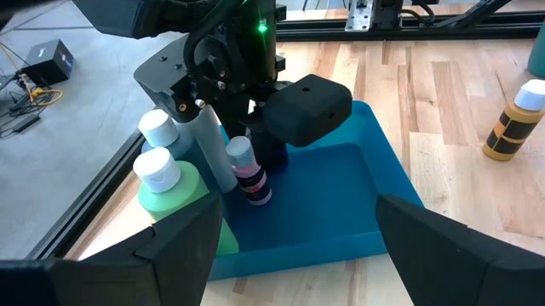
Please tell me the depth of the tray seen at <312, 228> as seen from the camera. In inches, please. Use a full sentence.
Looking through the camera, the tray seen at <312, 228> is about 12.6 inches away.
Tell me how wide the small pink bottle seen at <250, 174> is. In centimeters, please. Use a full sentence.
Width-wise, the small pink bottle seen at <250, 174> comes in at 2.8 centimeters.
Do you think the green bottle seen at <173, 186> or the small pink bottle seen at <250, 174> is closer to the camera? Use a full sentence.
When the green bottle seen at <173, 186> and the small pink bottle seen at <250, 174> are compared by distance to the camera, the closer is the green bottle.
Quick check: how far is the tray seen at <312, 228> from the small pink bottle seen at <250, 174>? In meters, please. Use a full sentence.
The real-world distance between the tray seen at <312, 228> and the small pink bottle seen at <250, 174> is approximately 0.096 meters.
